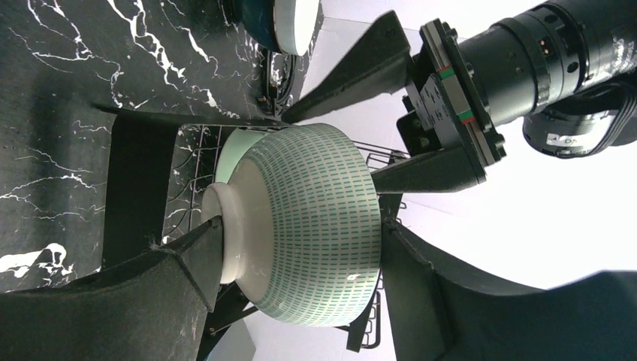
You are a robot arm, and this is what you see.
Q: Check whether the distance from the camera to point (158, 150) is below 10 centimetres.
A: Nope
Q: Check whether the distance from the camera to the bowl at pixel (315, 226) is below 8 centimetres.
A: Nope
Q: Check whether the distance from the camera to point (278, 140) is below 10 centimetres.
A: Nope
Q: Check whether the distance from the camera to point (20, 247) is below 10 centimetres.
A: Nope
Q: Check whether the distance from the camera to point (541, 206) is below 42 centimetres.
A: Nope
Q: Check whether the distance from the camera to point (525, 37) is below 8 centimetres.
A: Nope
